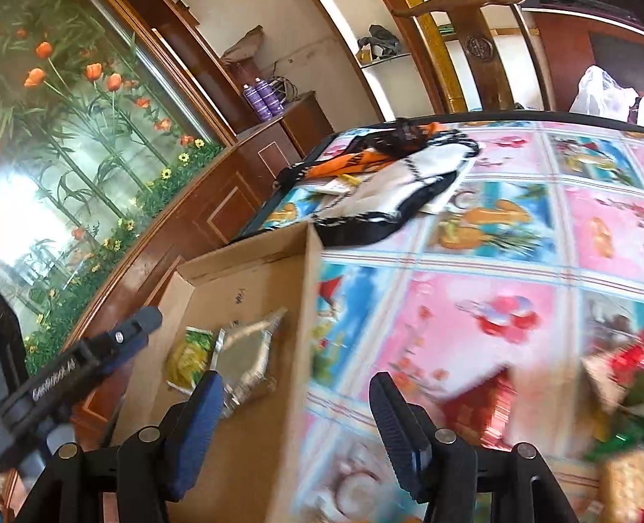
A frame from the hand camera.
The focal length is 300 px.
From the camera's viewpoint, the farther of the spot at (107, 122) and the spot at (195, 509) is the spot at (107, 122).
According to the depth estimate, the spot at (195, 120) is 114.9 cm from the camera.
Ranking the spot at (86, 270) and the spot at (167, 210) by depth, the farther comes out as the spot at (167, 210).
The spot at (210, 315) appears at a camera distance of 32.4 cm.
